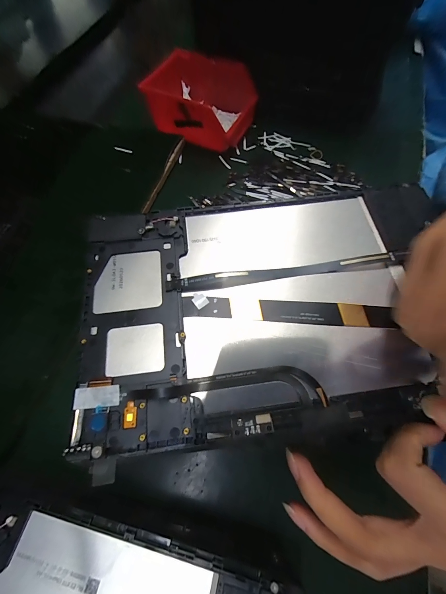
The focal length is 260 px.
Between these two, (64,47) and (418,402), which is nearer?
(418,402)

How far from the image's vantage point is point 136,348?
148 mm

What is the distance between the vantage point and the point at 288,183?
364 mm

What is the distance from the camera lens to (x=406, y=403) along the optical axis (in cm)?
13.3

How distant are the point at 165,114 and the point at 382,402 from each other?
439mm

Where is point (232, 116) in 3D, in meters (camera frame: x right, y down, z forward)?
(0.016, -0.292, 0.422)

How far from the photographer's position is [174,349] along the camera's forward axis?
14.7cm

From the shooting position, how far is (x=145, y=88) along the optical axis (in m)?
0.358

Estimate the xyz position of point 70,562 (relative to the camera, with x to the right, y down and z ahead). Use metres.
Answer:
(-0.097, 0.169, 0.165)

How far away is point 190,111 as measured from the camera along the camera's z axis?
0.361m

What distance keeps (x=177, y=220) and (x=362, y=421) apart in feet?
0.530

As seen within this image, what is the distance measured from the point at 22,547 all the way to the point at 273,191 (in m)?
0.415

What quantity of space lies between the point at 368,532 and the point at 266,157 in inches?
16.54

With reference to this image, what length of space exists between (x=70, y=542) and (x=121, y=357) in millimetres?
134

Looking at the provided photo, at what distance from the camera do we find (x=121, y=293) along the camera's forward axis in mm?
161

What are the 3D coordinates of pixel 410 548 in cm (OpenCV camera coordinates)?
(8.5, 11.5, 11.8)

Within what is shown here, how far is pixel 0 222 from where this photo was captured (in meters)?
0.309

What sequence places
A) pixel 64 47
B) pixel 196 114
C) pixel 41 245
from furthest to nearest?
pixel 64 47
pixel 196 114
pixel 41 245

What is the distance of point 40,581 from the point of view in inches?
6.35

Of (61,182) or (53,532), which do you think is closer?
(53,532)

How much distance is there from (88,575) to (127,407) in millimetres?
127

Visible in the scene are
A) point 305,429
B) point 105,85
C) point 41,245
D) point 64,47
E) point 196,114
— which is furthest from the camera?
point 105,85

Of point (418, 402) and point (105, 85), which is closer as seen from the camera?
point (418, 402)
